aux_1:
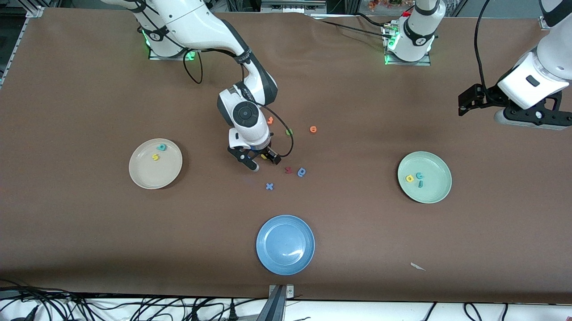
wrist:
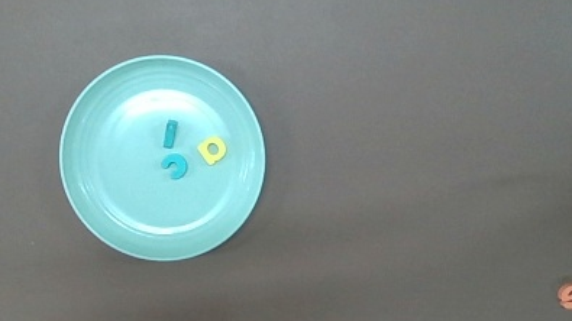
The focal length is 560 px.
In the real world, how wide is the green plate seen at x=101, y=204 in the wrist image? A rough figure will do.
20 centimeters.
